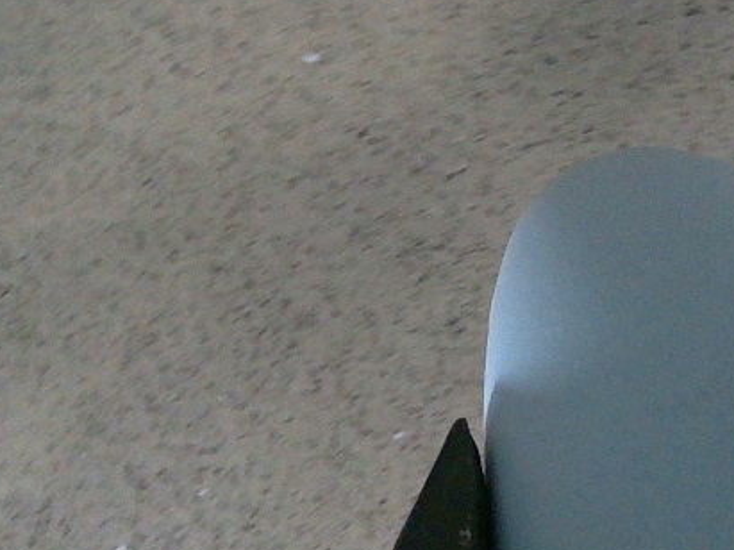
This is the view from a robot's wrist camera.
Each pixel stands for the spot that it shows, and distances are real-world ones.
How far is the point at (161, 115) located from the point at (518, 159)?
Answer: My estimate is 0.126m.
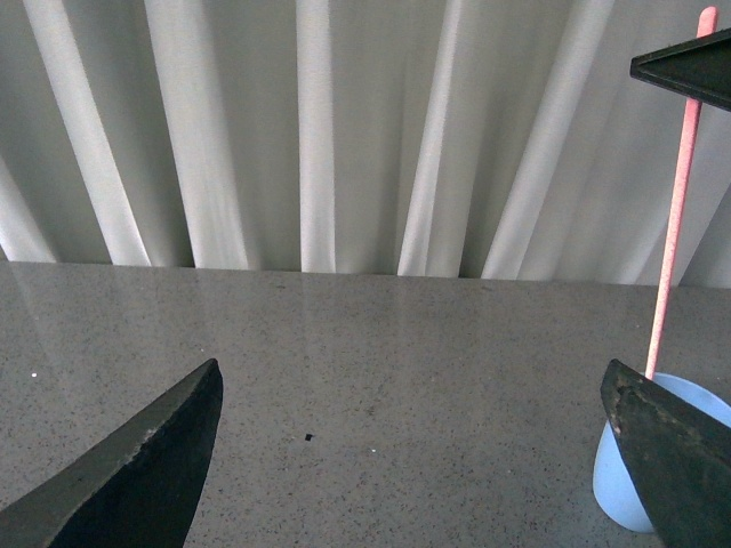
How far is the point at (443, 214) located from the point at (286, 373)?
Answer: My estimate is 0.278m.
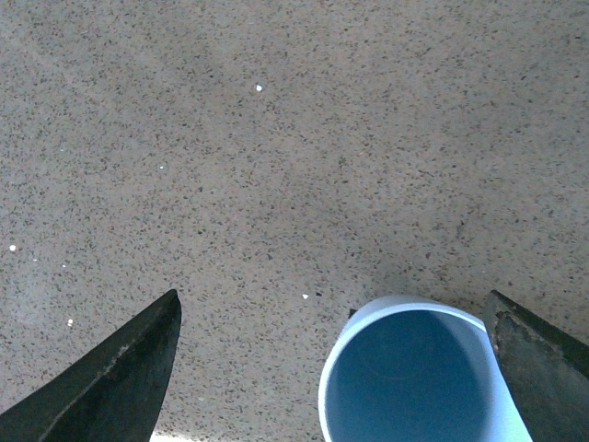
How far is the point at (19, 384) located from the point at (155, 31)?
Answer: My estimate is 0.288m.
